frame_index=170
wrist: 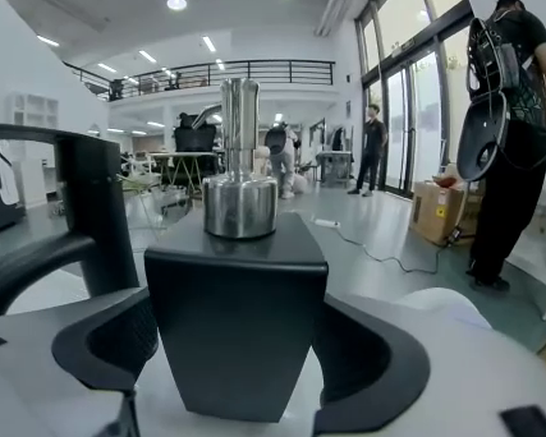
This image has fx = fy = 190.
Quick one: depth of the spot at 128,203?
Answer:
224 cm
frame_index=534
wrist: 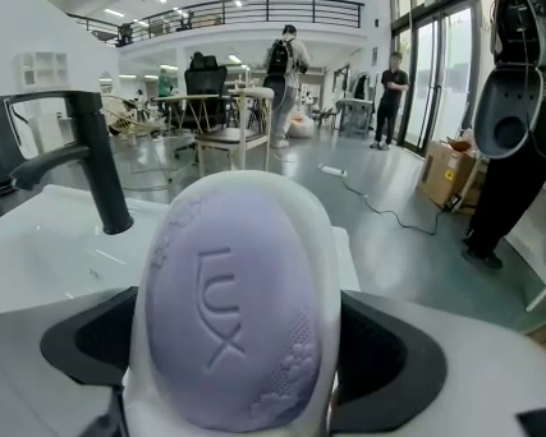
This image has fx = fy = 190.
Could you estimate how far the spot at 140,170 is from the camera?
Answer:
159 cm
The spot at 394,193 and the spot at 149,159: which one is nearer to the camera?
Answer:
The spot at 394,193
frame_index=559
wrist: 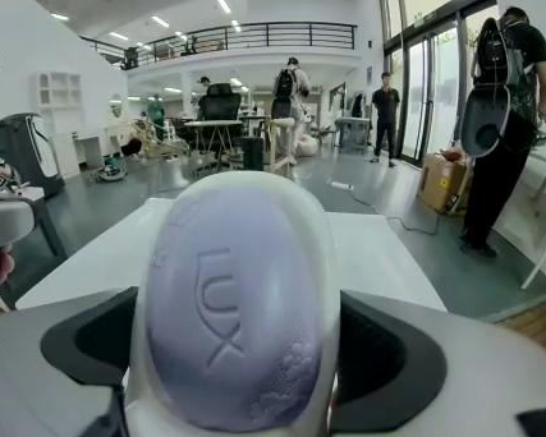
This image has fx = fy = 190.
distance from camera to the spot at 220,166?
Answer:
219 cm
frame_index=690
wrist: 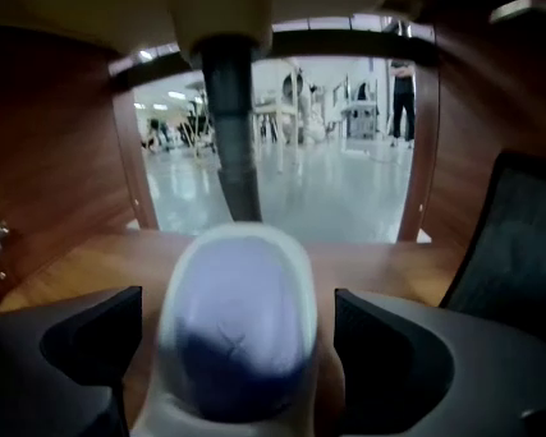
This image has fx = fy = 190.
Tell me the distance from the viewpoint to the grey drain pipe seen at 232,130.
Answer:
15 cm
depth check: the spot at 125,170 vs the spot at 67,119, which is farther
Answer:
The spot at 125,170
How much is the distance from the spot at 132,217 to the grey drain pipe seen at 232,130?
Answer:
35 cm
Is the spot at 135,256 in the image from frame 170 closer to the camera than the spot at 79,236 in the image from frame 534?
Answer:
Nope
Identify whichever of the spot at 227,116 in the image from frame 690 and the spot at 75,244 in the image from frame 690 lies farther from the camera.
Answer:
The spot at 75,244 in the image from frame 690
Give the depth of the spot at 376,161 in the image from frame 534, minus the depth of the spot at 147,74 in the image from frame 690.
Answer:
211 cm
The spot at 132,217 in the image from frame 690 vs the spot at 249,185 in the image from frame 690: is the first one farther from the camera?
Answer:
Yep
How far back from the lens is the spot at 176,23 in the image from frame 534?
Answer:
353 cm
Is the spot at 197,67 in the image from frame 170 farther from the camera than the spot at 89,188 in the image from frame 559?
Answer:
Yep
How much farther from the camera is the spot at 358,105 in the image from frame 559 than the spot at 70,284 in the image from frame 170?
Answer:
408 cm
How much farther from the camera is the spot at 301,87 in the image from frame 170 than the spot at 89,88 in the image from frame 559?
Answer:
246 cm
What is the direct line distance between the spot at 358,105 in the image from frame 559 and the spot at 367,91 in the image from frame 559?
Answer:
44 cm
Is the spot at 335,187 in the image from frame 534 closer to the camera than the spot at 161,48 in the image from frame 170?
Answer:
Yep
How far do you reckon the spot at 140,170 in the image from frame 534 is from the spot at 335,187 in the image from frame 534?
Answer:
184 cm
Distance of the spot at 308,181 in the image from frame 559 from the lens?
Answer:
220 cm
